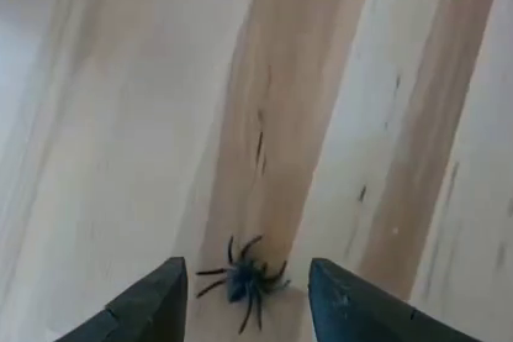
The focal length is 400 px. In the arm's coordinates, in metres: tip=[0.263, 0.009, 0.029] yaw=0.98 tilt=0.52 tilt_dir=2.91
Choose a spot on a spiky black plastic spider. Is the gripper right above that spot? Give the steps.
Spiky black plastic spider: at (247, 279)
Spot straight below the gripper: (264, 275)
Offset right in the picture ~ -0.007 m
Offset up in the picture ~ -0.001 m
Picture right, in the arm's axes = (cos(yaw), sin(yaw)) = (cos(0.98), sin(0.98)) = (0.557, 0.830)
Picture up, in the arm's axes = (-sin(yaw), cos(yaw)) = (-0.830, 0.557)
Move = offset right * picture right + offset up * picture up = -0.007 * (0.557, 0.830) + (-0.001) * (-0.830, 0.557) = (-0.003, -0.006) m
New position = tip + move = (0.263, 0.009) + (-0.003, -0.006) = (0.260, 0.003) m
Length of the move = sqrt((-0.003)**2 + (-0.006)**2) = 0.007 m
Lined up (within 0.02 m)? 0.007 < 0.02, so yes
